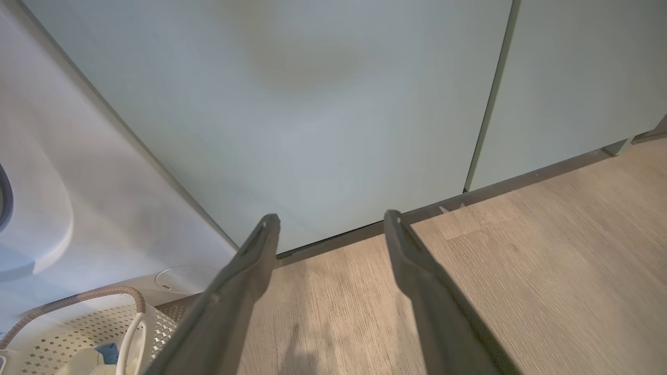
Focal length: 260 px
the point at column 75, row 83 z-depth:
204mm.
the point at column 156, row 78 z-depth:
218mm.
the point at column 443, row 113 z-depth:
329mm.
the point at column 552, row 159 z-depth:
469mm.
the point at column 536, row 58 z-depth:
301mm.
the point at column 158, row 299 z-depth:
482mm.
